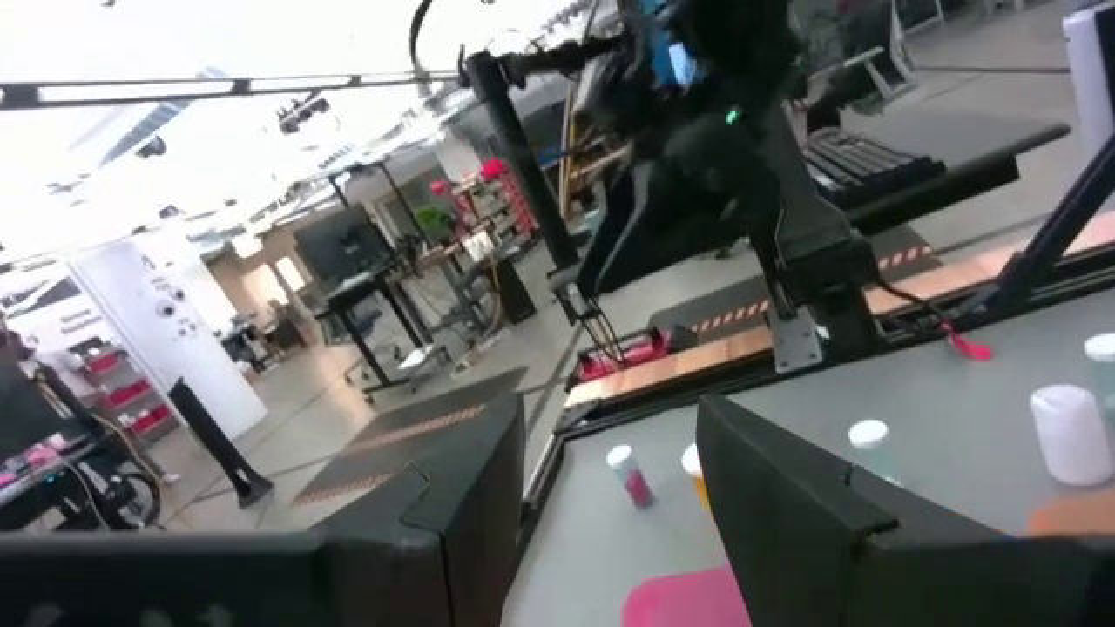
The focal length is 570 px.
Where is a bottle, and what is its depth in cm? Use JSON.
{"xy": [1063, 403], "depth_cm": 35.6}
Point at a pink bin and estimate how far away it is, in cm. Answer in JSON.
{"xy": [690, 600], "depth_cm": 37.1}
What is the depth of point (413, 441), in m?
3.440
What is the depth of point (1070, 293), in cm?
52.3
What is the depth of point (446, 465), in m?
0.074
